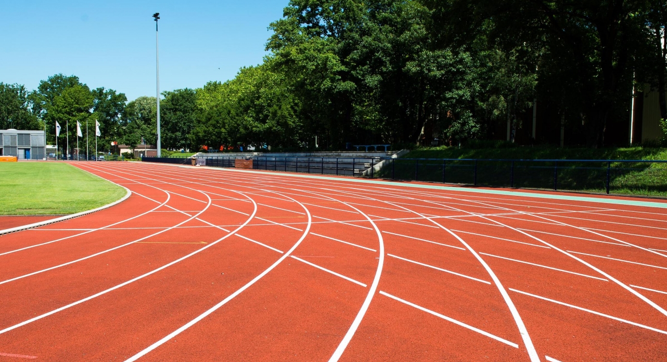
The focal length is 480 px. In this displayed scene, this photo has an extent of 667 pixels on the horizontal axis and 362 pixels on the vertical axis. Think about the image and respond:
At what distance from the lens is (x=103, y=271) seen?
710 centimetres

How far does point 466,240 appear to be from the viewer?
9.73m

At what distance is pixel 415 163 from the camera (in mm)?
30320

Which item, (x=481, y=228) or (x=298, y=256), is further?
(x=481, y=228)

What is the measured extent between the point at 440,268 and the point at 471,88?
29562 mm

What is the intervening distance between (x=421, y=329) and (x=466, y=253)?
3853 millimetres

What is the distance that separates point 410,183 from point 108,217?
18199mm

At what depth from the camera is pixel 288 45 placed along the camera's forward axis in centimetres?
4153

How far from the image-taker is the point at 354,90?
37.3 m

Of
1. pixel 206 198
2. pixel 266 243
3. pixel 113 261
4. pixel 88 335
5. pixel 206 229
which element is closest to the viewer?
pixel 88 335

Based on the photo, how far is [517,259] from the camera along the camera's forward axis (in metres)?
8.00

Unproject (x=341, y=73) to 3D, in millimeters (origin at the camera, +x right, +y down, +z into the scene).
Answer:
(594, -8531, 38602)

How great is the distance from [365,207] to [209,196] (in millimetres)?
7223

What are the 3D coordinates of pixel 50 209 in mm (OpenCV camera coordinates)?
(-7952, 790, 13529)

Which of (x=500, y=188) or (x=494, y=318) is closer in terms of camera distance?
(x=494, y=318)

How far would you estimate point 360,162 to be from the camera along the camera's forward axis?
3542 centimetres

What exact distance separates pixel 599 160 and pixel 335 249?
1507cm

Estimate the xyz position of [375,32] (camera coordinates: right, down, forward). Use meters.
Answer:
(3.17, -11.11, 36.58)

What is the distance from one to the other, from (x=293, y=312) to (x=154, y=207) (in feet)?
37.8

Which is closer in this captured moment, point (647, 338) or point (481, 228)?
point (647, 338)

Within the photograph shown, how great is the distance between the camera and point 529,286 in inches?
252

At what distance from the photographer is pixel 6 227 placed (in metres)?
10.7

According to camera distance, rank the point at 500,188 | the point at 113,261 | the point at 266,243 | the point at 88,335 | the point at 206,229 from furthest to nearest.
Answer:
the point at 500,188 > the point at 206,229 > the point at 266,243 > the point at 113,261 > the point at 88,335
